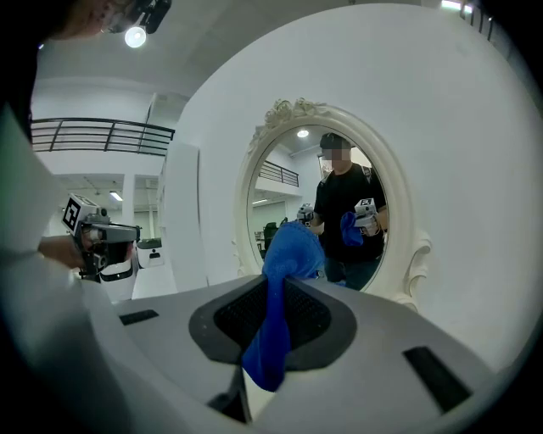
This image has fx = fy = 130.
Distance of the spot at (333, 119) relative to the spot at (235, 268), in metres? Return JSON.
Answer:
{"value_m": 0.713}
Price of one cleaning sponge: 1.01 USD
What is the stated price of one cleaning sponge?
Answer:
The stated price of one cleaning sponge is 1.01 USD.
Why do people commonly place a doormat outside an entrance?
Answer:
People place a doormat there so that visitors can wipe dirt from their shoes before entering.
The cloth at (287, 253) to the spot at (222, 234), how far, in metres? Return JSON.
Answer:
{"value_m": 0.651}
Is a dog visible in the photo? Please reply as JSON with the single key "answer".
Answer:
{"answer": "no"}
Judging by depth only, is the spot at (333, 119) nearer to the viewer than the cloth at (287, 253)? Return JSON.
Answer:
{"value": false}
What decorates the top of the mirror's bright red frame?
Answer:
The frame is white, not red; carved ornament decorates it.
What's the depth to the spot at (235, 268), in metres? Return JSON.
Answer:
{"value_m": 0.616}
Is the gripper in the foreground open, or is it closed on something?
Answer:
The gripper is closed on a piece of fabric.
